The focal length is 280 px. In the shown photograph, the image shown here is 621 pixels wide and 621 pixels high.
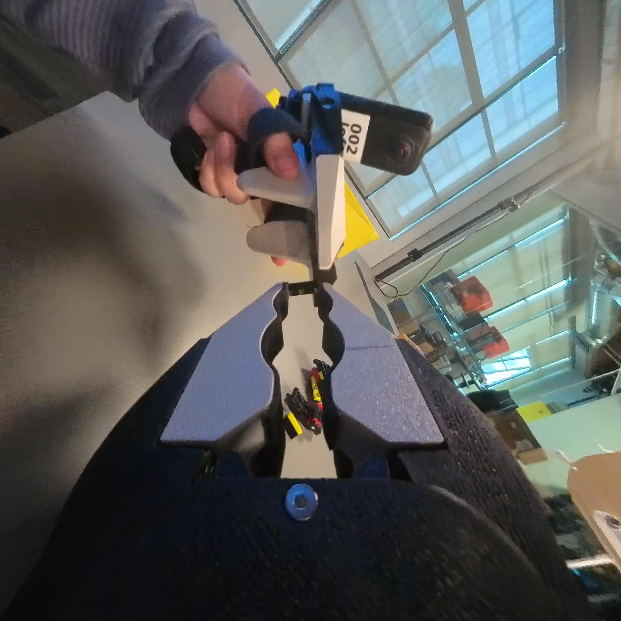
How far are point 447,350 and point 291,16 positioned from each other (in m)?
4.512

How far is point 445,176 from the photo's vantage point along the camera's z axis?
3245 millimetres

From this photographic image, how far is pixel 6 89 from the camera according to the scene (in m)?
0.956

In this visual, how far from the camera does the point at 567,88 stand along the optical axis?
2.697 m

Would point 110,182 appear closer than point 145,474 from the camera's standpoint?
No

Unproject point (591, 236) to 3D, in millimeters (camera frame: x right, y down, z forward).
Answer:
(3873, -1027, 3921)

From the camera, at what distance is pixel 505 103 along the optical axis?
2796 millimetres

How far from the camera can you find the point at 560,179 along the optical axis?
9.650ft

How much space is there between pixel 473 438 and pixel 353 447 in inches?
1.12

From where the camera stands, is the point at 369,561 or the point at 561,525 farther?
the point at 561,525

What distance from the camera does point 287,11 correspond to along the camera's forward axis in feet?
6.849

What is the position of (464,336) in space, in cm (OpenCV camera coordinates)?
(246.6, 42.8, 453.0)

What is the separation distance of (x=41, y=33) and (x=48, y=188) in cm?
10.9

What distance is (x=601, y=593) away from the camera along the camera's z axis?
301.7 cm

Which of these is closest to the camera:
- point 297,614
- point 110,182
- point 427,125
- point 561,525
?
point 297,614

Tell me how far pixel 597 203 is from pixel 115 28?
396.5 cm

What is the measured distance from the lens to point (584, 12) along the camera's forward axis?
7.558 feet

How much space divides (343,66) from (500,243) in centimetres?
317.3

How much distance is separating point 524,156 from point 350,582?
426.4 cm

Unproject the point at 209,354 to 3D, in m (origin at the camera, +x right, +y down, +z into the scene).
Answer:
(-0.033, 0.014, 0.088)

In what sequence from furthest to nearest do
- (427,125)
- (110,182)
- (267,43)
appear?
(267,43) → (427,125) → (110,182)

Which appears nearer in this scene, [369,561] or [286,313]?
[369,561]

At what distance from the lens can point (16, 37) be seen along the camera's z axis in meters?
1.105
